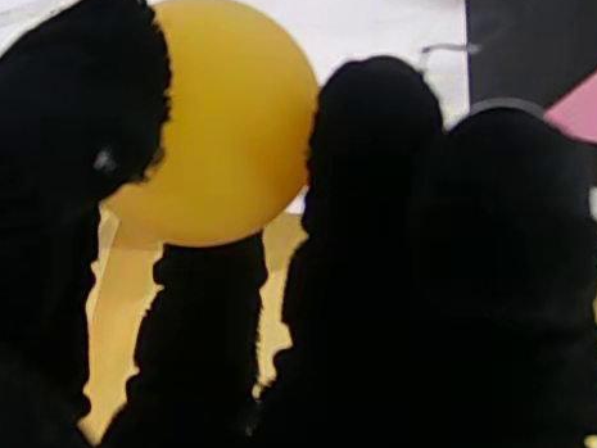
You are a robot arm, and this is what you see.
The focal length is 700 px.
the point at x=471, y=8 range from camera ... 0.23 metres
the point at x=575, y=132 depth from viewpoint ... 0.23 metres
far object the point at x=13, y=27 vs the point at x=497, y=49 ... the point at x=13, y=27
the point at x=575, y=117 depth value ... 0.23 metres
